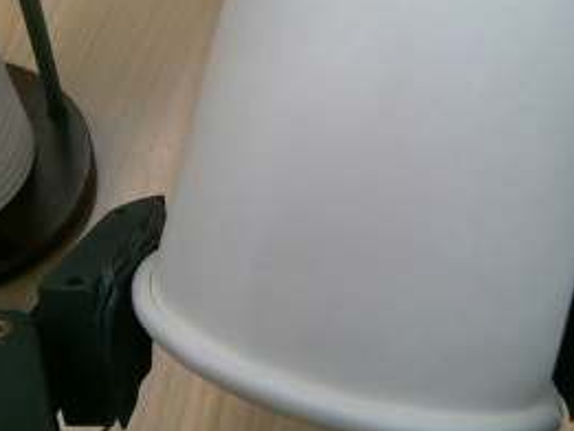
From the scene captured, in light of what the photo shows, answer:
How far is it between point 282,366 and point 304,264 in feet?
0.044

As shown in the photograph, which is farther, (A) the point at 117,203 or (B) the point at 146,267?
(A) the point at 117,203

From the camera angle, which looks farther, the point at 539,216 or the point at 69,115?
the point at 69,115

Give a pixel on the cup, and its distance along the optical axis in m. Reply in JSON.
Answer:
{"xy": [399, 157], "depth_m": 0.054}

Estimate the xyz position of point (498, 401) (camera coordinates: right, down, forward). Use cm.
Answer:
(2.7, 2.4, 6.1)

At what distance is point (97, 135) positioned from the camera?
0.217 meters

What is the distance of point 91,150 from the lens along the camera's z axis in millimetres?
202

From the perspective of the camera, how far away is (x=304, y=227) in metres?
0.057

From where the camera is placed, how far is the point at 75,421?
7.3 cm

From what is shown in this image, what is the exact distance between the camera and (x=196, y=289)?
0.212 ft

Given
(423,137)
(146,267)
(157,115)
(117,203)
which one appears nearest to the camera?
(423,137)

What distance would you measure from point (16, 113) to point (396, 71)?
0.166 m

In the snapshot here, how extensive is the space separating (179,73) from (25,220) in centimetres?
10.7

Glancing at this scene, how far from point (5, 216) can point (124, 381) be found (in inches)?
5.31

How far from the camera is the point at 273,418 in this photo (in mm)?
175

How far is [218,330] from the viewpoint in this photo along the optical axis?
63mm

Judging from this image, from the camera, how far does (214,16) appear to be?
267 mm

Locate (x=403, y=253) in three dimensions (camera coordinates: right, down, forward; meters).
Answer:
(0.014, 0.004, 0.056)
